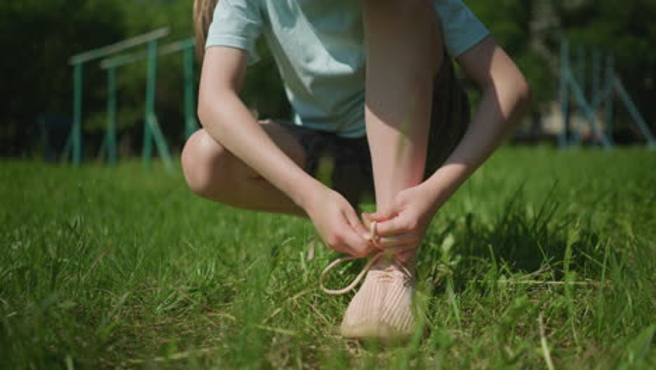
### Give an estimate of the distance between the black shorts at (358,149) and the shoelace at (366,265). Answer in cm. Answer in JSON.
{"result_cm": 27.1}

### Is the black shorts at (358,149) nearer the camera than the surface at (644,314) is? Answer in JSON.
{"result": false}

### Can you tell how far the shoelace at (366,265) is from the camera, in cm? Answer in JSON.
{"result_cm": 89.0}

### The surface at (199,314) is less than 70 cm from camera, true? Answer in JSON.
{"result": false}

